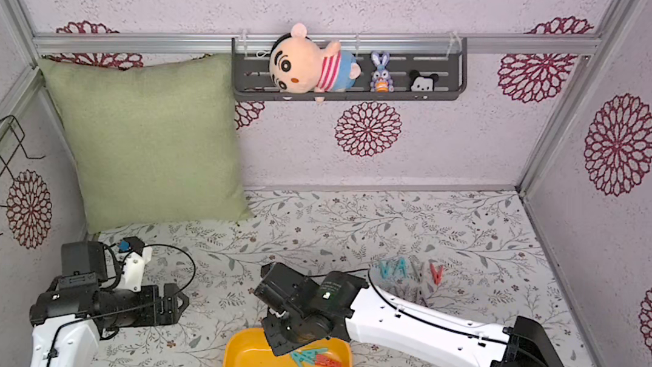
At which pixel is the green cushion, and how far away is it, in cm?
(181, 121), 96.7 cm
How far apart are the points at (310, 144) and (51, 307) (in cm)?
79.2
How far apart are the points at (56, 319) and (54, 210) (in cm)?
63.1
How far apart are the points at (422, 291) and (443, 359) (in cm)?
53.3
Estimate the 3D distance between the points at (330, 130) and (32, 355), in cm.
85.9
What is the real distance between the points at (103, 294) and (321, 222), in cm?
67.0
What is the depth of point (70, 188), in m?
1.119
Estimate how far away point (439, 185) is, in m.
1.285
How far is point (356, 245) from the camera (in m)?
1.125
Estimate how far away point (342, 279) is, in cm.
59.6
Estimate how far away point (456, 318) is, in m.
0.516
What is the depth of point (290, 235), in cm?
114.8
